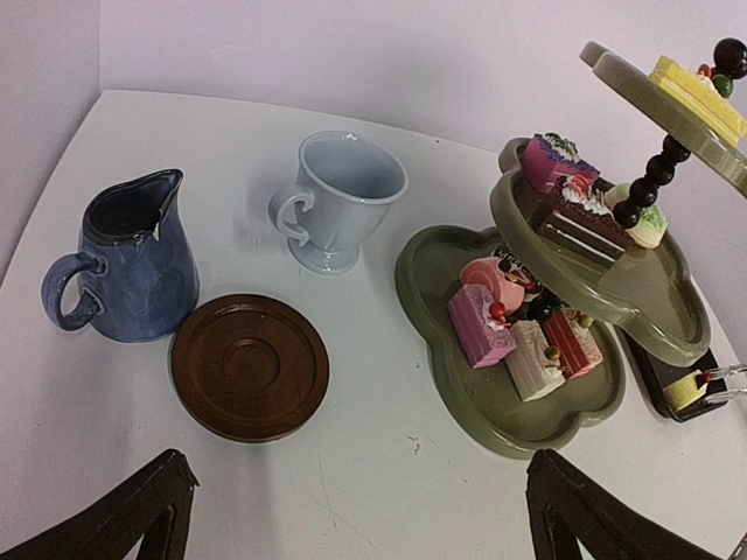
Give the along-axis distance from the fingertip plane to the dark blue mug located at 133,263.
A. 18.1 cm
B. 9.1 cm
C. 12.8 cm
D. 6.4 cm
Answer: C. 12.8 cm
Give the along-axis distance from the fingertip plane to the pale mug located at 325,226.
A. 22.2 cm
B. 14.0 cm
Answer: A. 22.2 cm
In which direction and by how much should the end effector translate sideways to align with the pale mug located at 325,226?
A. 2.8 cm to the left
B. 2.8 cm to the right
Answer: A. 2.8 cm to the left
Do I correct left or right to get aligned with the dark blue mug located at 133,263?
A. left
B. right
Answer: A. left
